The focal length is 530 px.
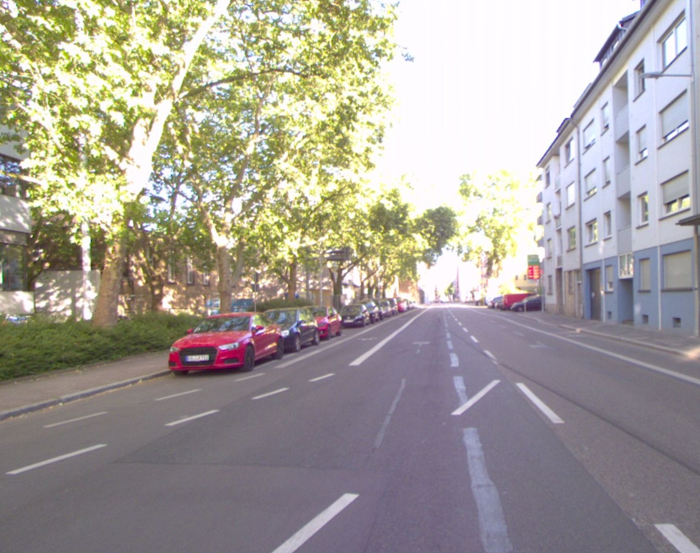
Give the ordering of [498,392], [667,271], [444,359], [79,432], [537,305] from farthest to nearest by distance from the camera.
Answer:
[537,305], [667,271], [444,359], [498,392], [79,432]

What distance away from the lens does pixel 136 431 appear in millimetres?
7854

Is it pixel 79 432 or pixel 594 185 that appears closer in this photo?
pixel 79 432

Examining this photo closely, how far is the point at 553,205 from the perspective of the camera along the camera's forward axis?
128 ft

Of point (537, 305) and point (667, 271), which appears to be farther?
point (537, 305)

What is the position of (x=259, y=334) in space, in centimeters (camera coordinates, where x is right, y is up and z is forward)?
(-213, -149, 1389)

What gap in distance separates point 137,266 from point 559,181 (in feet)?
110

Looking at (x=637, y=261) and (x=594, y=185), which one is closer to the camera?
(x=637, y=261)

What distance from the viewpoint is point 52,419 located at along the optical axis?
9417 millimetres

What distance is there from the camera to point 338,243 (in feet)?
158

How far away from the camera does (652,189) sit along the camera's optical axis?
19930mm

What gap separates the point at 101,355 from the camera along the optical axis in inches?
575

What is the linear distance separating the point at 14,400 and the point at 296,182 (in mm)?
20670

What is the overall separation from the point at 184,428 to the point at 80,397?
4016 mm

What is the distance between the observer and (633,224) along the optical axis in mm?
22052

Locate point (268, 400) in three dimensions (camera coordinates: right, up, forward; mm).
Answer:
(-1340, -2200, 9625)

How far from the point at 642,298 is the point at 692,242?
5.04m

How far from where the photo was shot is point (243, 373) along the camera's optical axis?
1280 centimetres

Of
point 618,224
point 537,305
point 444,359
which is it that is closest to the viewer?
point 444,359

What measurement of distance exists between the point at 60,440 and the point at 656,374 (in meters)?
10.6

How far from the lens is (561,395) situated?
8.32m

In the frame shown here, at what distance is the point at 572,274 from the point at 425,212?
16684 mm

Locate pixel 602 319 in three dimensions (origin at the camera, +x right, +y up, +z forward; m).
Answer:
(13.78, -2.30, 26.80)
